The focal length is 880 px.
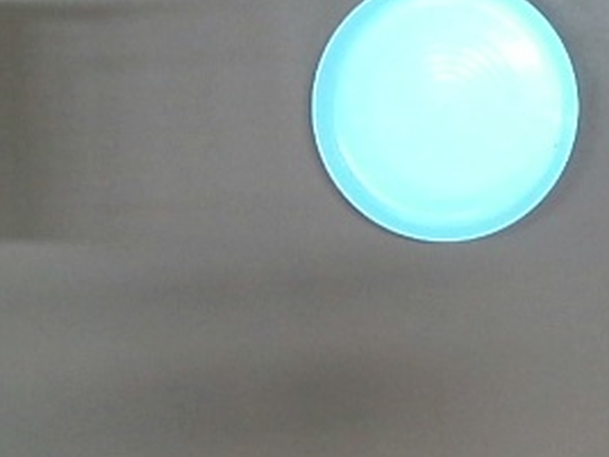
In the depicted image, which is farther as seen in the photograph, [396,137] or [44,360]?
[44,360]

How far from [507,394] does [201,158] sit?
284mm

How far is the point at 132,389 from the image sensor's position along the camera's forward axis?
0.689m

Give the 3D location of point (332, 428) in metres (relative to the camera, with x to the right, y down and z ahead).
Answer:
(0.023, 0.150, 0.666)

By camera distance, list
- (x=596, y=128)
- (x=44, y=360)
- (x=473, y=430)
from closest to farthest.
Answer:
(x=596, y=128) → (x=473, y=430) → (x=44, y=360)

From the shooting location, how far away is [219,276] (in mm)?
665

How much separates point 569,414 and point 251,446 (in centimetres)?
24.1

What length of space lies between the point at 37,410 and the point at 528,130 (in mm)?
425

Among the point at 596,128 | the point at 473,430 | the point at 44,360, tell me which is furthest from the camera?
the point at 44,360

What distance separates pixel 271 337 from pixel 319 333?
0.036 metres

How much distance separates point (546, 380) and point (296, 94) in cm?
27.8

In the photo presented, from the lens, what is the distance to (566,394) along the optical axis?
63.1cm

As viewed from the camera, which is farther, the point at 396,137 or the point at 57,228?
the point at 57,228

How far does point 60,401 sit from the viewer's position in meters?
0.700

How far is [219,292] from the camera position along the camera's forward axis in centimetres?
66.7

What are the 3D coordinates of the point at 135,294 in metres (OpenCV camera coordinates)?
(-0.123, 0.049, 0.678)

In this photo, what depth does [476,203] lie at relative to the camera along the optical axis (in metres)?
0.622

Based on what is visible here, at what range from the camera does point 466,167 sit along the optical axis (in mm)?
620

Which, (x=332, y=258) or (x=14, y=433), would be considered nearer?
(x=332, y=258)

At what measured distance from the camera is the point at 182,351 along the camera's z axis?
67.8 cm

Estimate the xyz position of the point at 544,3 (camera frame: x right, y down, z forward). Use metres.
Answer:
(0.168, -0.158, 0.599)

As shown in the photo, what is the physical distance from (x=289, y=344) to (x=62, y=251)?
0.181 meters

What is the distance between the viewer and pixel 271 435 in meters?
0.675
